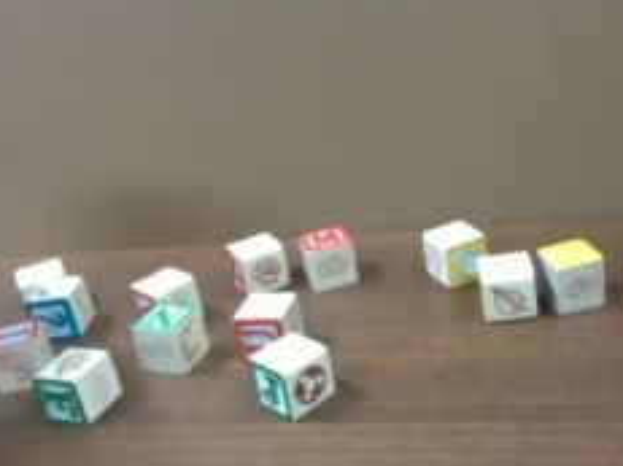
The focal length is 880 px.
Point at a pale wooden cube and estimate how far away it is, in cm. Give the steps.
Location: (289, 364)
Edge pixels: (257, 394), (327, 359)
Apparent span = sqrt((327 - 257)^2 + (394 - 359)^2) = 78 px
True span: about 4.1 cm
Depth = focal length * true span / apparent span = 880 * 4.1 / 78 = 46.3 cm
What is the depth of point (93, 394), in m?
0.467
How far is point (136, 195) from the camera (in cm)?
66.7
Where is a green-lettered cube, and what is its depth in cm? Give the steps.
Location: (79, 378)
Edge pixels: (36, 386), (120, 386)
Apparent span = 120 - 36 = 84 px
True span: about 4.3 cm
Depth = focal length * true span / apparent span = 880 * 4.3 / 84 = 45.0 cm
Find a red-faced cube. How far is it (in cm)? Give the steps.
Location: (265, 316)
Edge pixels: (236, 331), (298, 303)
Apparent span = sqrt((298 - 236)^2 + (331 - 303)^2) = 68 px
True span: about 3.8 cm
Depth = focal length * true span / apparent span = 880 * 3.8 / 68 = 49.2 cm
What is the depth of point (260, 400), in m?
0.466
